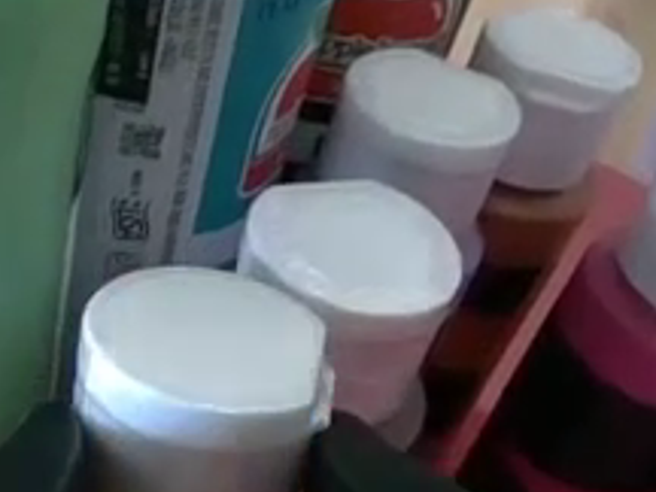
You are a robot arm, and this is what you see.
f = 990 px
Measured from the camera, the closer of the spot at (195,435) and the spot at (536,138) is the spot at (195,435).
Measured from the camera, the spot at (1,411) sits behind the spot at (53,129) by 2.2cm.
Relative to the camera, the spot at (171,156) sits at a depth of 13.8cm.
Looking through the camera, the spot at (399,250) is about 12.5cm away.
The camera depth at the spot at (654,396) is 17.0cm.
The actual distance between the spot at (399,250) and the spot at (536,138) is close to 6.0cm.
